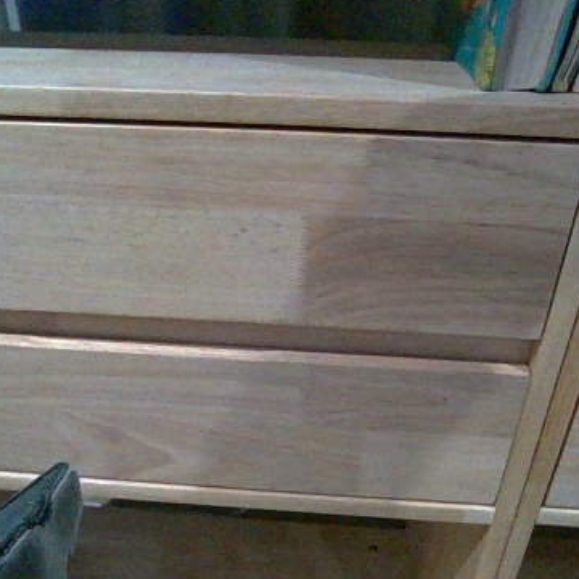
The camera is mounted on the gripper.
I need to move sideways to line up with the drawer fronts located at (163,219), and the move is 8cm left.
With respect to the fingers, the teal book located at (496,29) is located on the right.
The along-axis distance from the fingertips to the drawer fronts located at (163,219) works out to 31cm.
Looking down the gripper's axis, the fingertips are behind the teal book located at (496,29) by 35cm.
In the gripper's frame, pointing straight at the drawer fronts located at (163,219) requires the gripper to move down.
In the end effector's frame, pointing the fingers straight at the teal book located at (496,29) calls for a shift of 12cm right and 5cm up.
